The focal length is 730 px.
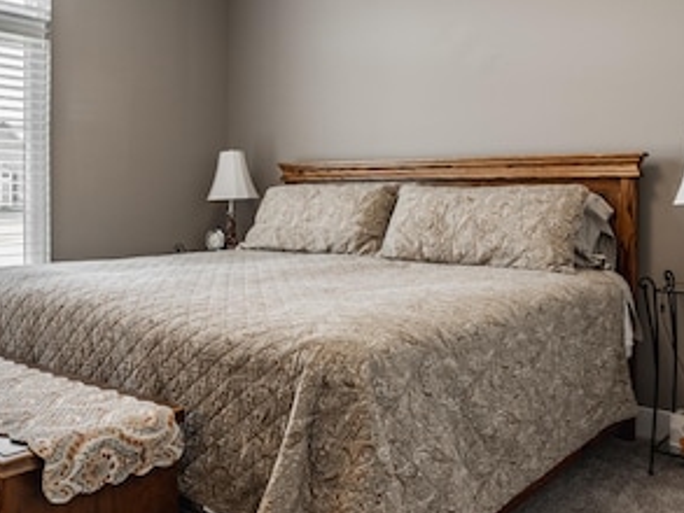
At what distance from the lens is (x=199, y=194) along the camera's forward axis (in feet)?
14.3

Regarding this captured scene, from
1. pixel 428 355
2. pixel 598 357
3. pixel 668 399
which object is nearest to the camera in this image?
pixel 428 355

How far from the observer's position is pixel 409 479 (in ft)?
5.14

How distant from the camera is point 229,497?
5.35 ft

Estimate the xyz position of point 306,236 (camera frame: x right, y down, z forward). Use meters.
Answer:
(-0.18, -0.10, 3.54)

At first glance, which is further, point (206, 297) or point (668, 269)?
point (668, 269)

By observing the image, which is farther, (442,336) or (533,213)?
(533,213)

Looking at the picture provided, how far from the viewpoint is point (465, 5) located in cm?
353

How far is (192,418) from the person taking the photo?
67.1 inches

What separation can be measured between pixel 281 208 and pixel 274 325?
6.77 feet

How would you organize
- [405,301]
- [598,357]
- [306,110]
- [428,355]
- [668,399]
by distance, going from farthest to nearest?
[306,110]
[668,399]
[598,357]
[405,301]
[428,355]

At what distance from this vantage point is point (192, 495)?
66.7 inches

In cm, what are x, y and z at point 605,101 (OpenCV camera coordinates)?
(110, -66, 317)

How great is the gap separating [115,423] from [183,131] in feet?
9.65

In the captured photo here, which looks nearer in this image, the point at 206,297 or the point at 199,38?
the point at 206,297

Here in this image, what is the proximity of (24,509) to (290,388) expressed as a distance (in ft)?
1.86

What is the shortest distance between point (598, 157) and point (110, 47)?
2497mm

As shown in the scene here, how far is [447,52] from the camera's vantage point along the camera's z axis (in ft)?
11.8

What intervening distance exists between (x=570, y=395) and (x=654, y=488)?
0.52 metres

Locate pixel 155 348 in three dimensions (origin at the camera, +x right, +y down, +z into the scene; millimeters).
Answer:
(-467, 228, 1802)

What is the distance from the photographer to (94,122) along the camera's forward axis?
375 cm

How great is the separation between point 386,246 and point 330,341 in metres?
1.74

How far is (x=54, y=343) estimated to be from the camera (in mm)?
2077
